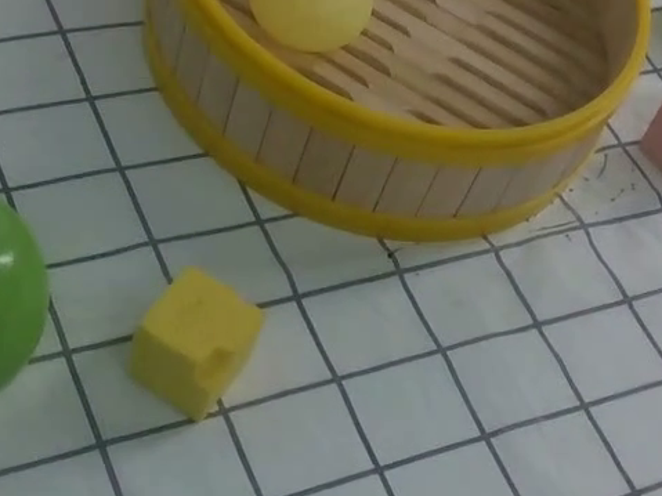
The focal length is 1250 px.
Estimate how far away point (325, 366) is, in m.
0.487
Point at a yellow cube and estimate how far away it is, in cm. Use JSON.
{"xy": [199, 325], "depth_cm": 44.3}
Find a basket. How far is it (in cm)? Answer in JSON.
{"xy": [413, 134], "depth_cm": 47.9}
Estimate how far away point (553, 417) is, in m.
0.496
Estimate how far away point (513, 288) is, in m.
0.529
